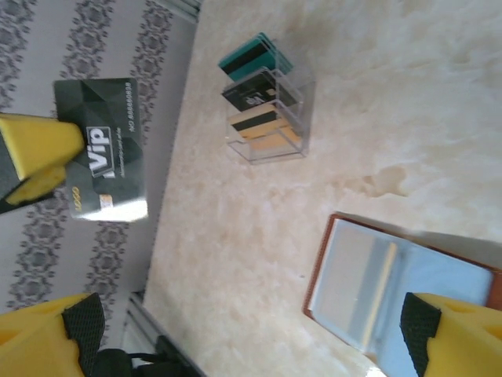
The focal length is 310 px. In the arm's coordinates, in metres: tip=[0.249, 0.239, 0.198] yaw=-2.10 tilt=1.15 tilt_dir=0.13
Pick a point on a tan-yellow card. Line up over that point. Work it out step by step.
Tan-yellow card: at (263, 126)
Spot straight below the gripper: (483, 304)
Gap right in the picture: about -0.165 m
Gap up in the picture: about 0.201 m
Picture right, in the arm's axes = (cos(yaw), sin(yaw)) = (cos(-2.10), sin(-2.10)) = (-0.505, -0.863)
Picture up, in the arm's axes = (-sin(yaw), cos(yaw)) = (0.863, -0.505)
Move = gap right * picture right + gap up * picture up = -0.165 * (-0.505, -0.863) + 0.201 * (0.863, -0.505) = (0.257, 0.041) m
New position = tip + move = (0.249, 0.239) + (0.257, 0.041) = (0.506, 0.280) m
Distance to move = sqrt(0.257^2 + 0.041^2) = 0.260 m
Lined up before moving (within 0.02 m)? 0.260 >= 0.02, so no
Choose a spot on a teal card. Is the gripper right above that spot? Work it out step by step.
Teal card: at (251, 57)
Spot straight below the gripper: (483, 304)
Gap right in the picture: about -0.148 m
Gap up in the picture: about 0.274 m
Picture right, in the arm's axes = (cos(yaw), sin(yaw)) = (cos(-2.10), sin(-2.10)) = (-0.505, -0.863)
Picture up, in the arm's axes = (-sin(yaw), cos(yaw)) = (0.863, -0.505)
Move = gap right * picture right + gap up * picture up = -0.148 * (-0.505, -0.863) + 0.274 * (0.863, -0.505) = (0.311, -0.011) m
New position = tip + move = (0.249, 0.239) + (0.311, -0.011) = (0.560, 0.228) m
Distance to move = sqrt(0.311^2 + (-0.011)^2) = 0.311 m
Lined up (within 0.02 m)? 0.311 >= 0.02, so no
